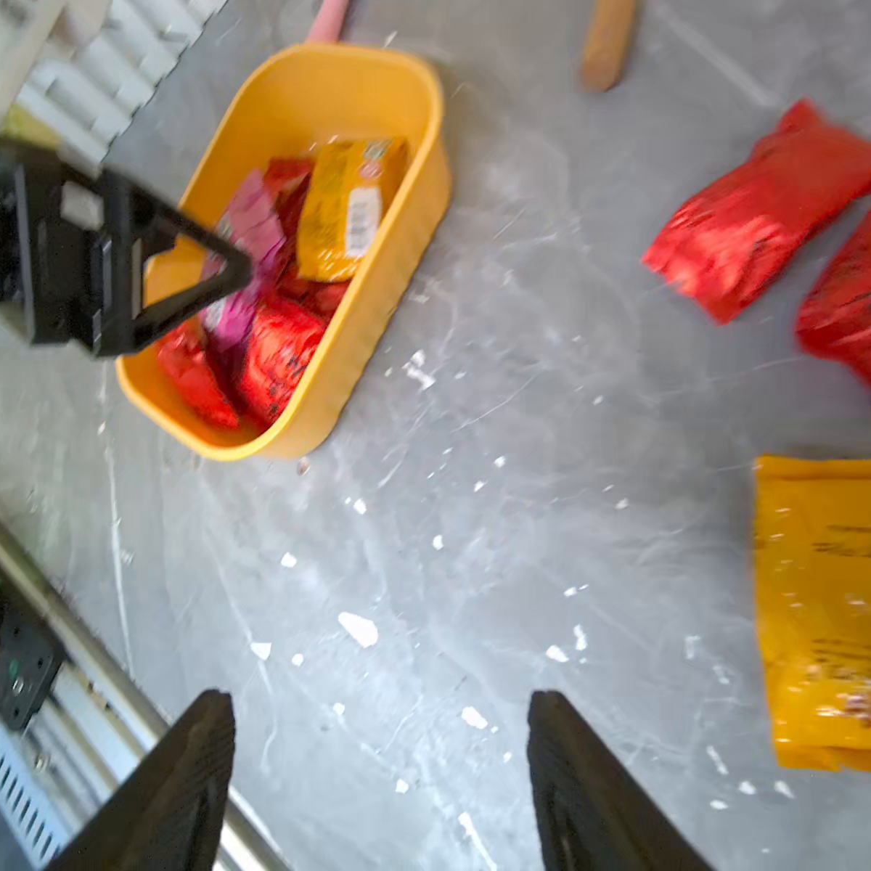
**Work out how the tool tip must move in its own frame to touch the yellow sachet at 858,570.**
Right by 18.1 centimeters, down by 3.5 centimeters, forward by 8.2 centimeters

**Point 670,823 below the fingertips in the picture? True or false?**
True

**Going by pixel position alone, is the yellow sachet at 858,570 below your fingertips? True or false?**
False

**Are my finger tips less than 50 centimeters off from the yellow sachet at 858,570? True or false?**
True

